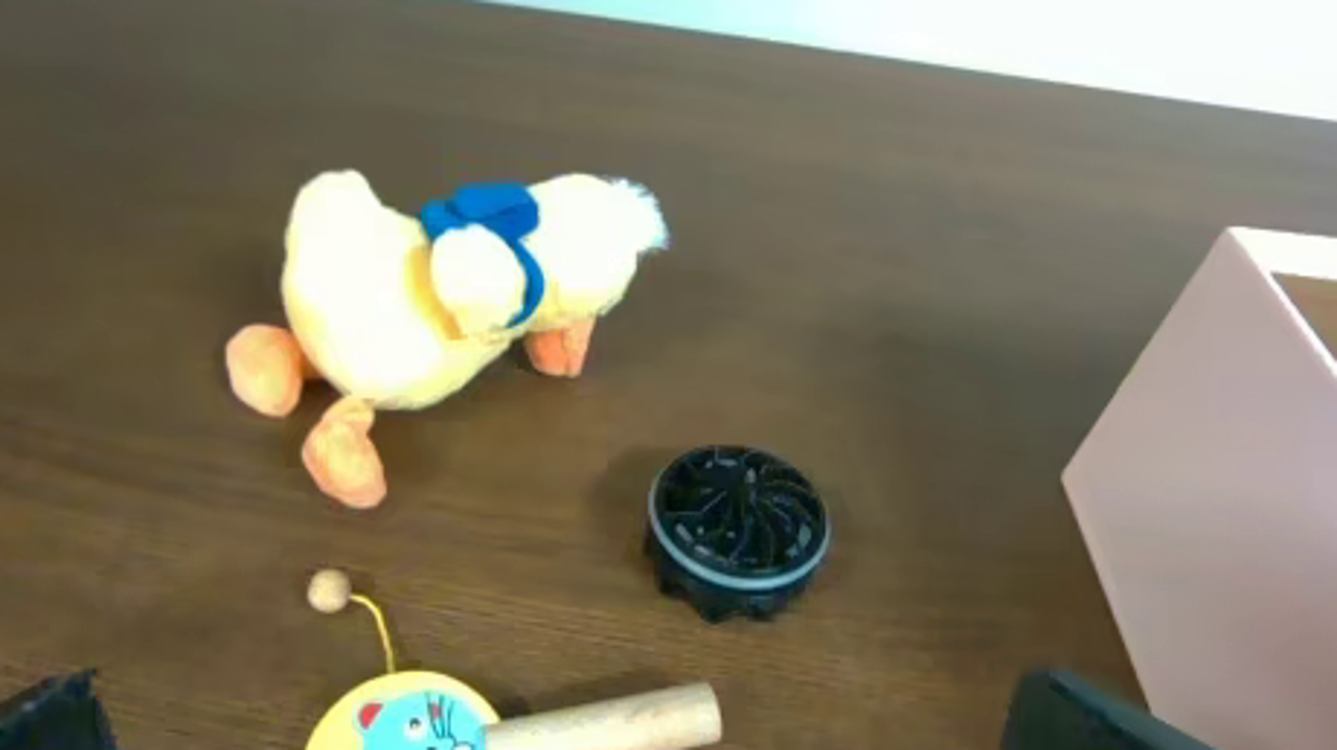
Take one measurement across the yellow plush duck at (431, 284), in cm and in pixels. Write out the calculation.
Actual size ~ 13.5 cm
Opposite edges: (252, 402), (595, 178)
Size in the image = sqrt((595 - 252)**2 + (402 - 178)**2) = 410 px
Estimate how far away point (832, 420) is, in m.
0.335
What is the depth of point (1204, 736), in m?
0.237
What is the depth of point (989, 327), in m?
0.383
